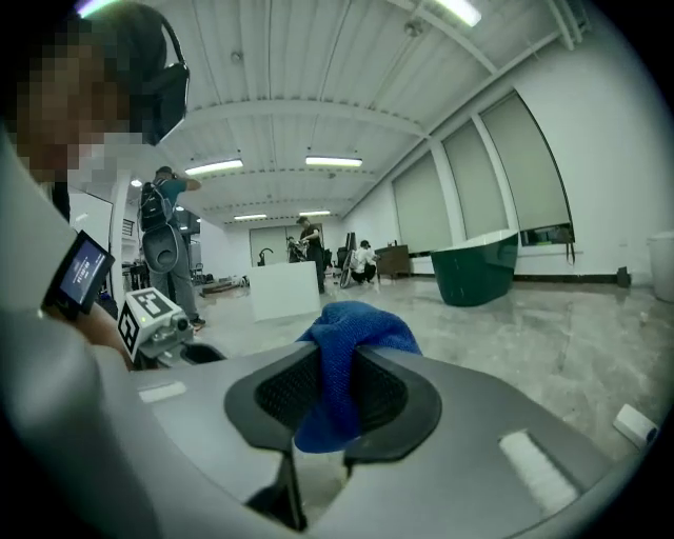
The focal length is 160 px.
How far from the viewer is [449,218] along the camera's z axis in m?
2.40

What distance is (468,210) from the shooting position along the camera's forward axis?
2132mm

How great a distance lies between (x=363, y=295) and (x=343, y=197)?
14.180 ft

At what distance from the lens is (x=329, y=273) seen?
223.05 inches

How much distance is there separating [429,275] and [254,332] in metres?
3.23

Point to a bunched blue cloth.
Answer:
[353,327]

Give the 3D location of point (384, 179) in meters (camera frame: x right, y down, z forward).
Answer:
(1.337, -2.329, 3.987)

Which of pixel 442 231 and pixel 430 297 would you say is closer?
pixel 430 297

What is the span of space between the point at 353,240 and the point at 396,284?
3.64 meters

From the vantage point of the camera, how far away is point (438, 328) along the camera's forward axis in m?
0.91

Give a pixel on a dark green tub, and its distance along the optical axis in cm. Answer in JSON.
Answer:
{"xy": [479, 268], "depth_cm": 102.7}

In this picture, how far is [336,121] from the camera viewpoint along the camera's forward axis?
85.05 inches

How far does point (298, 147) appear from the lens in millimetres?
2717

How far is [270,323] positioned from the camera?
143.6cm

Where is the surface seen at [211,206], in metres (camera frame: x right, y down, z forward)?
(-4.179, -1.899, 4.327)

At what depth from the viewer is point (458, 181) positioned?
2176 millimetres

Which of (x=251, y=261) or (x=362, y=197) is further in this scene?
(x=251, y=261)

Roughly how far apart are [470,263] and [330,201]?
531.1 cm

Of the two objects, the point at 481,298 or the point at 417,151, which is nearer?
the point at 481,298

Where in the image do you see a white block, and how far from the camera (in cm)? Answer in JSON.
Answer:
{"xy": [285, 290], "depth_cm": 165.2}
